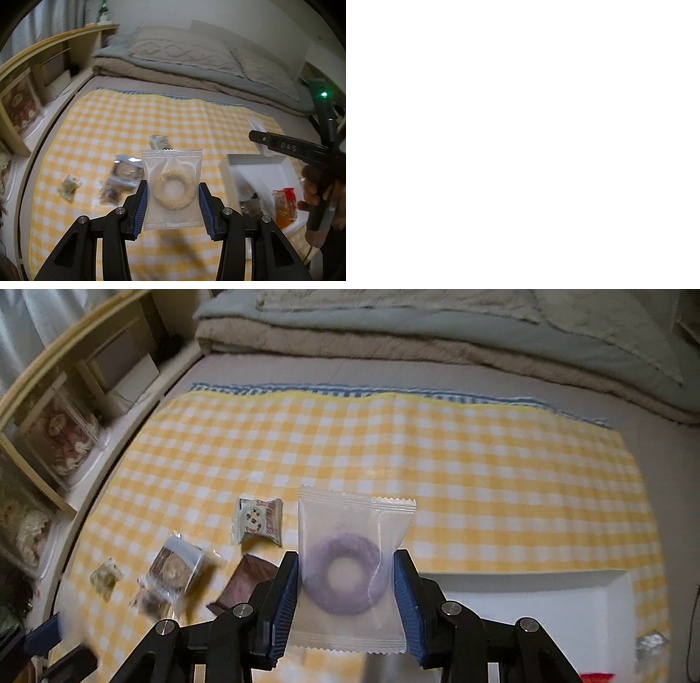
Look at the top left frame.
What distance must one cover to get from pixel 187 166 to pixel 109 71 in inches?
30.44

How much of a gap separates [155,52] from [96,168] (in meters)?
0.683

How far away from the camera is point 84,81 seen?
0.556 meters

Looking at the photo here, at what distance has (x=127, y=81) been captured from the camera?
643mm

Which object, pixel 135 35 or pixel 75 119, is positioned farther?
pixel 135 35

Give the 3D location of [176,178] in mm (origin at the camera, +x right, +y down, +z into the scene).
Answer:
(4, 27, 123)

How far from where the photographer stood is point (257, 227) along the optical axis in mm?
62

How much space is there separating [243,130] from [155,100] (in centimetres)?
38.6

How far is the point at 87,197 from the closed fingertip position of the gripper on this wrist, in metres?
0.249

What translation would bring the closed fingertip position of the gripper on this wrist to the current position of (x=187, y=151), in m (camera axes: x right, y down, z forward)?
(0.015, -0.032, 0.004)

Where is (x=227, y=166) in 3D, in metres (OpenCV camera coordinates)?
(0.149, 0.048, 0.349)

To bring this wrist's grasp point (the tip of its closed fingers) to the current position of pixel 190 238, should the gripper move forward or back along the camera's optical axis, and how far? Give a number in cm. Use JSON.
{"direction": "forward", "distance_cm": 12.9}

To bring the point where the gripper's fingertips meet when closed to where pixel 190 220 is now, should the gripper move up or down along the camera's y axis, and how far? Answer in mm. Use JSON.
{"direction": "down", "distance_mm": 31}

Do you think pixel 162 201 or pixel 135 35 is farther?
pixel 135 35

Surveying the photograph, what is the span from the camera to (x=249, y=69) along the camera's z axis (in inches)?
28.01

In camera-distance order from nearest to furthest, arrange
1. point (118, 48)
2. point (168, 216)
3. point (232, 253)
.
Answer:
1. point (232, 253)
2. point (168, 216)
3. point (118, 48)

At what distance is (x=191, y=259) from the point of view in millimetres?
228

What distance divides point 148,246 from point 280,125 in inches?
34.75

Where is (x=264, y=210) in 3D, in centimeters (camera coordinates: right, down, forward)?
(27.4, 18.3, 31.0)

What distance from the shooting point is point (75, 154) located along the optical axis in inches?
12.29

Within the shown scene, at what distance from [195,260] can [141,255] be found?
11.5cm

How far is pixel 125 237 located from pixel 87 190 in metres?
0.277

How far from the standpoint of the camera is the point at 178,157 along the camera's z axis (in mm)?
133

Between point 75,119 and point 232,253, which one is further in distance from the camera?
point 75,119

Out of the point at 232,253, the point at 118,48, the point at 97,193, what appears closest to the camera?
the point at 232,253

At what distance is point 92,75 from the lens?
0.621 meters

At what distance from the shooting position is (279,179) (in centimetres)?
39.1
